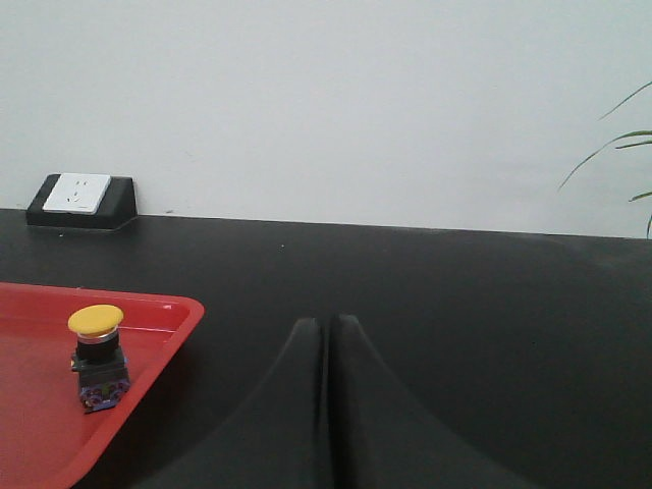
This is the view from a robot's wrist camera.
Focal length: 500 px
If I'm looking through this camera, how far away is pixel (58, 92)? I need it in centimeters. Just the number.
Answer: 85.9
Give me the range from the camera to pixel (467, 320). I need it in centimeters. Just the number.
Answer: 57.0
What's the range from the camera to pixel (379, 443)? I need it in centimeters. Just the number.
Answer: 6.9
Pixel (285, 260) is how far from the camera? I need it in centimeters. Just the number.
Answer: 72.6
